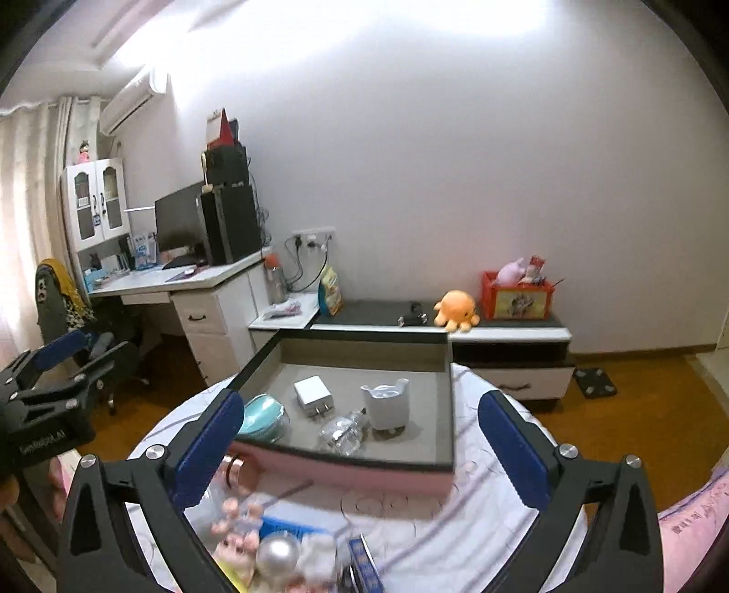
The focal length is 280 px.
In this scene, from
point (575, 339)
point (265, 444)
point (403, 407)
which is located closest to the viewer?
point (265, 444)

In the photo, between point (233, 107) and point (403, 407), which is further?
point (233, 107)

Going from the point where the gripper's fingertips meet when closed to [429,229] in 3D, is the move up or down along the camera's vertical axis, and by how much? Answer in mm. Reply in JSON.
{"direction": "up", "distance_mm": 435}

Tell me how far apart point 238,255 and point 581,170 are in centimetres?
177.7

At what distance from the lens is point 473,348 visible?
1080 mm

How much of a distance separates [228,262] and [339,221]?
57.9 centimetres

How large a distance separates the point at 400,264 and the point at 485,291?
0.44 m

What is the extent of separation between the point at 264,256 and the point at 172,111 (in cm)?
135.7

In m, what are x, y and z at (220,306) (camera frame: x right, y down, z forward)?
(-0.579, -0.028, 1.085)

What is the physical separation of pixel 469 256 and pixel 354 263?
0.58 m

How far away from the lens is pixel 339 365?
0.44 m

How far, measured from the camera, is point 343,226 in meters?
1.36

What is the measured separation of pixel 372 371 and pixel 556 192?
1311 millimetres

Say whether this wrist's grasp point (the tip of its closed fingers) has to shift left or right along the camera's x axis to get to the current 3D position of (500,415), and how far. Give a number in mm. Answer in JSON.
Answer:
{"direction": "right", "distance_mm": 50}

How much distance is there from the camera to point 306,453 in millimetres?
234

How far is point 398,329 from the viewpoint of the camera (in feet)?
3.79

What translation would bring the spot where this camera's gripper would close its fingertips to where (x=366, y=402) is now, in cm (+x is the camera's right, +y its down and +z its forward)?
(0.8, 6.5, 18.2)

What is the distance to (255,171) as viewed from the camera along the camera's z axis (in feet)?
4.35

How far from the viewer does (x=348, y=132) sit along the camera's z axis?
1154mm

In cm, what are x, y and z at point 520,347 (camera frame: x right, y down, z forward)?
(67.8, 14.4, 103.3)

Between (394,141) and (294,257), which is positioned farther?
(294,257)

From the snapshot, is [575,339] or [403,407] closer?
[403,407]

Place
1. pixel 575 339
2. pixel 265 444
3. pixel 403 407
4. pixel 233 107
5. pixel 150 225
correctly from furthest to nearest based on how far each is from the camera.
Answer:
1. pixel 150 225
2. pixel 575 339
3. pixel 233 107
4. pixel 403 407
5. pixel 265 444

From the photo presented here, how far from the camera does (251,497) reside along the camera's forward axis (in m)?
0.24

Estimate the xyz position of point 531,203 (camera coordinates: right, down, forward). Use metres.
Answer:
(0.831, -0.526, 1.090)

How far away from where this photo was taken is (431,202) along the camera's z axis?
121.7cm

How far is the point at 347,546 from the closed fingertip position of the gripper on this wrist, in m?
0.18
